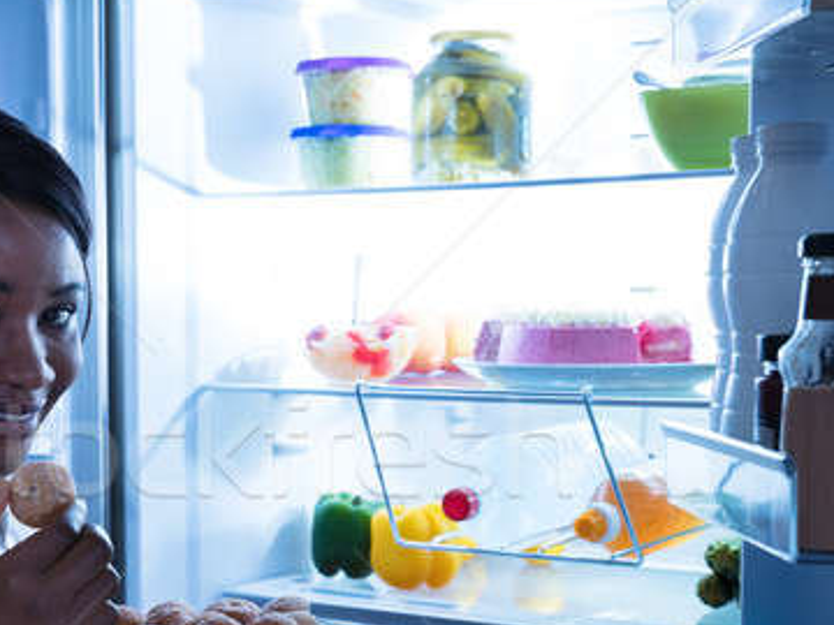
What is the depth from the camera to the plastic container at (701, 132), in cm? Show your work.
Edges: (641, 104), (748, 104)
Actual span parallel to the image plane ~ 13.9 cm
Span in the image = 748 - 641 = 107 px
Focal length ~ 1310 px
Depth = focal length * actual span / span in the image = 1310 * 13.9 / 107 = 170.2 cm
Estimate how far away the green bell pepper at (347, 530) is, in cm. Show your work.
Edges: (345, 492), (345, 577)
Actual span parallel to the image plane ~ 13.8 cm
Span in the image = 577 - 492 = 85 px
Depth = focal length * actual span / span in the image = 1310 * 13.8 / 85 = 212.7 cm
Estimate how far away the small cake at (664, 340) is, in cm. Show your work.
Edges: (637, 340), (692, 340)
Actual span parallel to the image plane ~ 7.3 cm
Span in the image = 692 - 637 = 55 px
Depth = focal length * actual span / span in the image = 1310 * 7.3 / 55 = 173.9 cm
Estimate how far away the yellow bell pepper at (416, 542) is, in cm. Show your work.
Edges: (369, 546), (475, 546)
Actual span parallel to the image plane ~ 16.6 cm
Span in the image = 475 - 369 = 106 px
Depth = focal length * actual span / span in the image = 1310 * 16.6 / 106 = 205.2 cm
